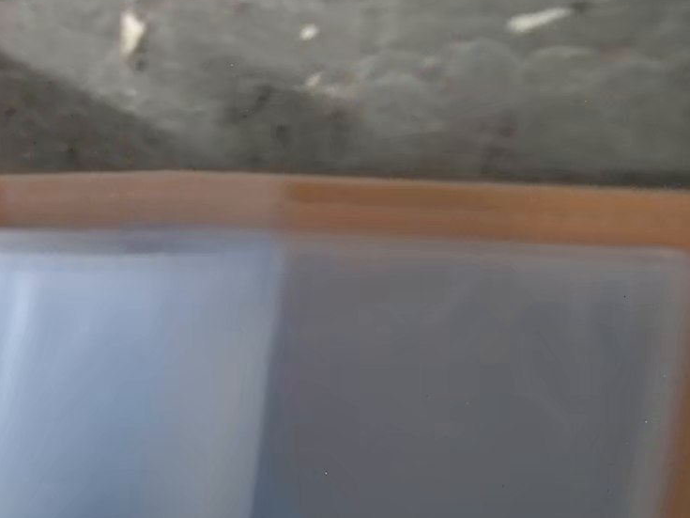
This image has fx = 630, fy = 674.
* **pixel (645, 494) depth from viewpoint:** 9.8 cm.
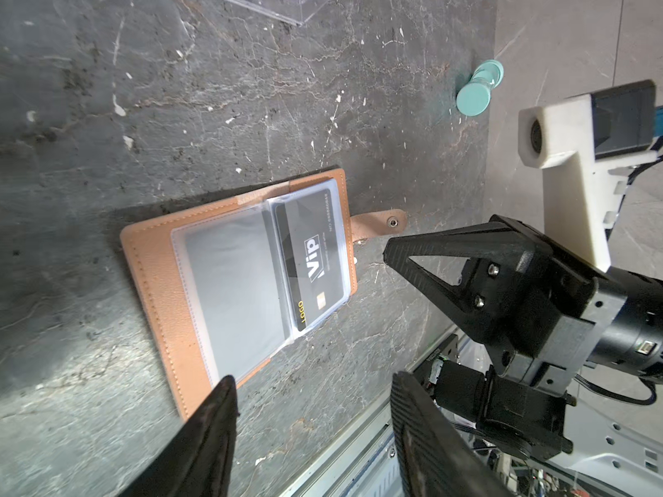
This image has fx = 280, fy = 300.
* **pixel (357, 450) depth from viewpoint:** 30.2 cm.
